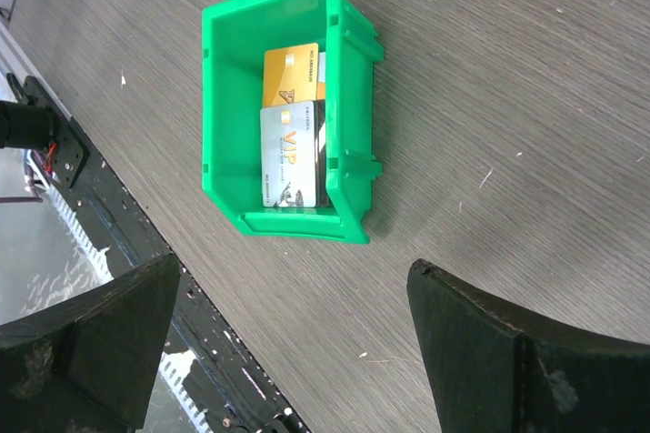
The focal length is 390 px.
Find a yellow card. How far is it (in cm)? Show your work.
Pixel: (291, 64)
Opposite edges: (290, 47), (290, 103)
Span in pixels = 103 - 47 = 56 px
Physical span ≈ 4.6 cm
Distance = focal length * physical span / span in pixels = 390 * 4.6 / 56 = 32.0 cm
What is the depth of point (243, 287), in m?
0.397
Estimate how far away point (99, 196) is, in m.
0.522
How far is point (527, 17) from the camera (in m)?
0.255
